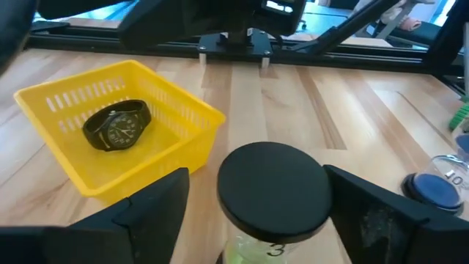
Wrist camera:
Compared with the jaws, the black wristwatch is off to the left.
For the fingertips to be even with the black wristwatch, the arm must advance 4.5 in.
Straight-line range from the fingertips to the small sand timer: 0.9 in.
